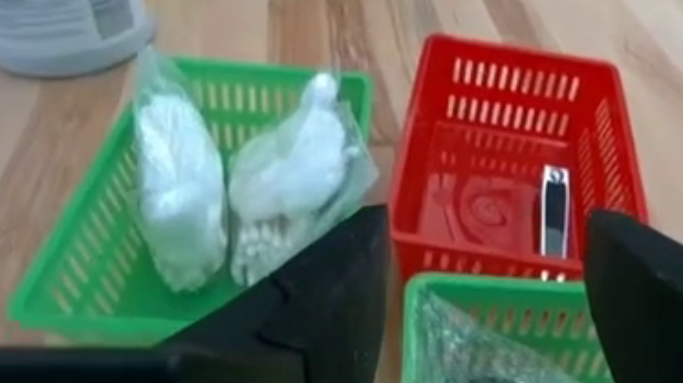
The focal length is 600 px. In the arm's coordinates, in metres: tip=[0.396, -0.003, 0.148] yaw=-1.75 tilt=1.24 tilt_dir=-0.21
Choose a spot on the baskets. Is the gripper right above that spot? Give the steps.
Baskets: at (511, 151)
Spot straight below the gripper: below the picture
Offset right in the picture ≈ 0.054 m
Offset up in the picture ≈ 0.199 m
Picture right, in the arm's axes = (cos(yaw), sin(yaw)) = (cos(-1.75), sin(-1.75)) = (-0.178, -0.984)
Picture up, in the arm's axes = (-sin(yaw), cos(yaw)) = (0.984, -0.178)
Move = offset right × picture right + offset up × picture up = 0.054 × (-0.178, -0.984) + 0.199 × (0.984, -0.178) = (0.186, -0.089) m
New position = tip + move = (0.396, -0.003) + (0.186, -0.089) = (0.582, -0.092) m
Distance to move = √(0.186² + (-0.089)²) = 0.206 m
Lined up (within 0.02 m)? 0.206 ≥ 0.02, so no
